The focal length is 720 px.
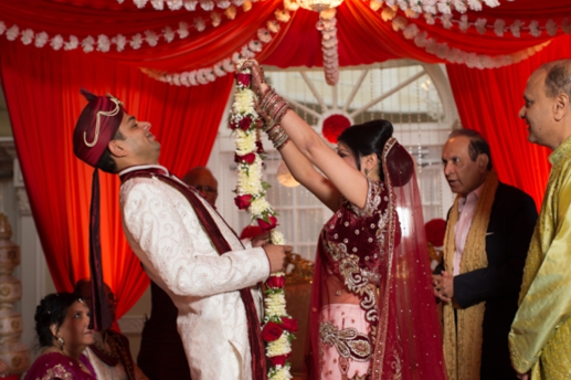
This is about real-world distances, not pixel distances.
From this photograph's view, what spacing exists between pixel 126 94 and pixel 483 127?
2.42 m

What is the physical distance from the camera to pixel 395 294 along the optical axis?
2629 millimetres

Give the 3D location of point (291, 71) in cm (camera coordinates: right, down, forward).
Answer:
(5, -112, 679)

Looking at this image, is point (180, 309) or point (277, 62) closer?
point (180, 309)

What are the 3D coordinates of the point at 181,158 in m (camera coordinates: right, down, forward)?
(-0.76, -0.23, 5.25)

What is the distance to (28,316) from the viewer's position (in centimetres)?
628

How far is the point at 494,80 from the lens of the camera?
4.79 metres

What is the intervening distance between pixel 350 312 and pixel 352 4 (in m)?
2.06

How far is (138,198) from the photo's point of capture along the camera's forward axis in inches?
97.6

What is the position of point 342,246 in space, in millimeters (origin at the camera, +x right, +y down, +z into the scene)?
(209, 207, 2624)

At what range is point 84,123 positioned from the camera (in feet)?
8.77

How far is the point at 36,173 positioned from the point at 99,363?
1679 millimetres

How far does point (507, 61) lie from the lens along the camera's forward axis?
4279 mm

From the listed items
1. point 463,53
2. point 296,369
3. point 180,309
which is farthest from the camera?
point 296,369

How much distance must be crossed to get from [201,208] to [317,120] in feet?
14.1

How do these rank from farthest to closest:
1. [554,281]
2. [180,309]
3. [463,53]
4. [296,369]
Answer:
[296,369]
[463,53]
[180,309]
[554,281]

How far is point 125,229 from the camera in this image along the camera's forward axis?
8.38ft

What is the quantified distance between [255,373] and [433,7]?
77.4 inches

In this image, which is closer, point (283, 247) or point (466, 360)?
point (283, 247)

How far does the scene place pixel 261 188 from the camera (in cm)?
263

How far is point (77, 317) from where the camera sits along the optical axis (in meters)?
3.08

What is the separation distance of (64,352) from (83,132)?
1008 millimetres

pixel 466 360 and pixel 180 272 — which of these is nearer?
pixel 180 272
